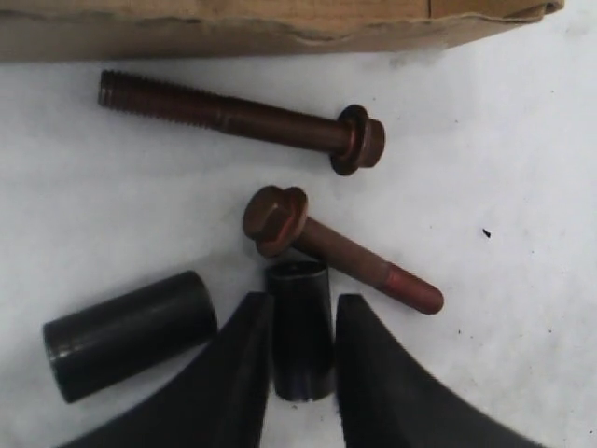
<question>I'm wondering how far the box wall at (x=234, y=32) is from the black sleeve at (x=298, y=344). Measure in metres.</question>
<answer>0.072 m</answer>
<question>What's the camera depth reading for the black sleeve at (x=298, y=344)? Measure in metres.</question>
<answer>0.111 m</answer>
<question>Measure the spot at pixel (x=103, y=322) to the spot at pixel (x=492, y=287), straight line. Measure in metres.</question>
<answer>0.133 m</answer>
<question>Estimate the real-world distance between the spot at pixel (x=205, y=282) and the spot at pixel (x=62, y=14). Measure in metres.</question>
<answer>0.070 m</answer>
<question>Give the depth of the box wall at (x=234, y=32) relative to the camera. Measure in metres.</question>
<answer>0.096 m</answer>
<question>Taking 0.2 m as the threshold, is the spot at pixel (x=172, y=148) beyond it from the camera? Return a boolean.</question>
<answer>false</answer>
